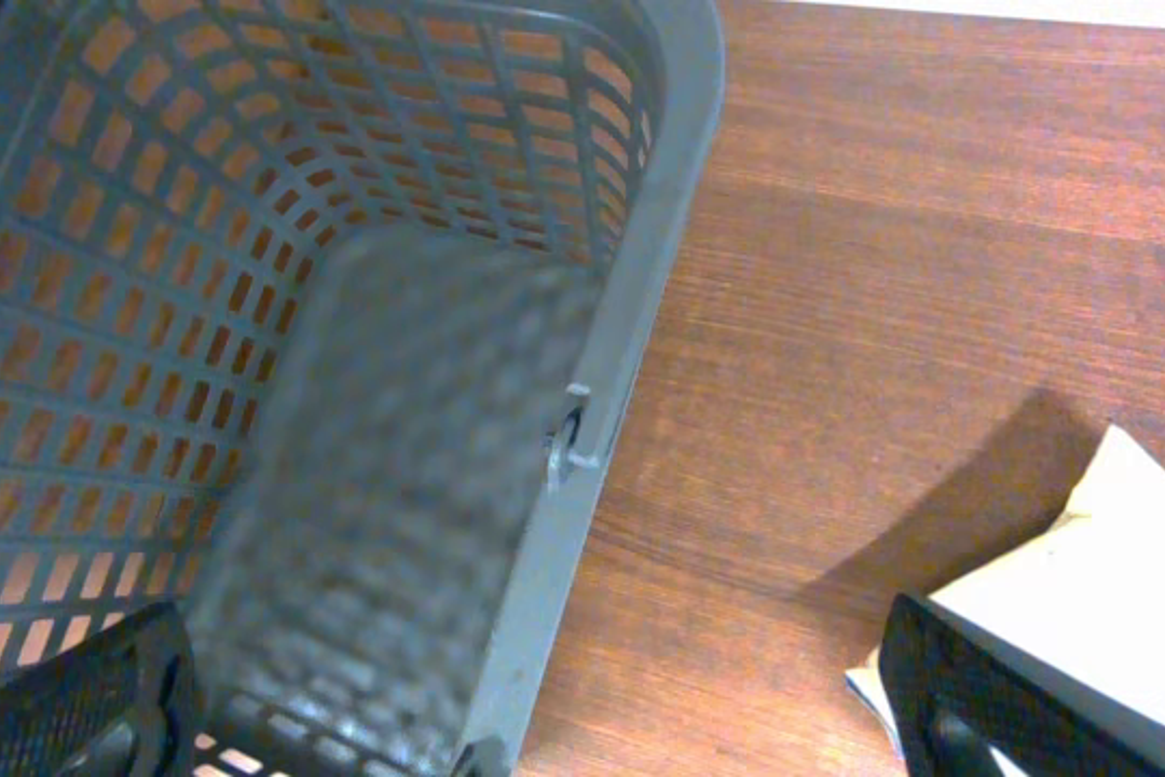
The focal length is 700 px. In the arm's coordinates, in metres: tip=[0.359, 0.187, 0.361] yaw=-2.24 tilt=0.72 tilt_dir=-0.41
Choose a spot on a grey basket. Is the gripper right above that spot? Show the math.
Grey basket: at (268, 229)
Where the gripper would land: (661, 577)
Offset right in the picture ≈ -0.244 m
Offset up in the picture ≈ 0.218 m
Picture right, in the arm's axes = (cos(yaw), sin(yaw)) = (cos(-2.24), sin(-2.24)) = (-0.620, -0.784)
Picture up, in the arm's axes = (-sin(yaw), cos(yaw)) = (0.784, -0.620)
Move = offset right × picture right + offset up × picture up = -0.244 × (-0.620, -0.784) + 0.218 × (0.784, -0.620) = (0.322, 0.056) m
New position = tip + move = (0.359, 0.187) + (0.322, 0.056) = (0.681, 0.243) m
Distance to move = √(0.322² + 0.056²) = 0.327 m
Lined up (within 0.02 m)? 0.327 ≥ 0.02, so no
